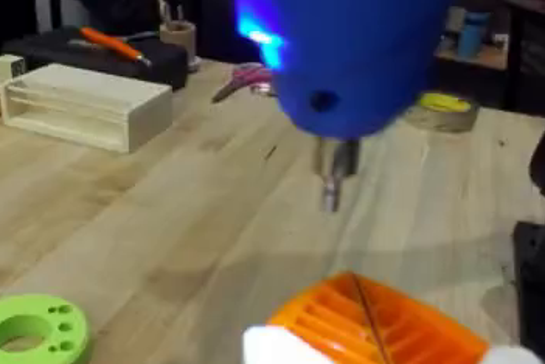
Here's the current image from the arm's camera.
range to the wooden block at pixel <106, 111> ... 67cm
length of the wooden block at pixel <106, 111> ... 21cm
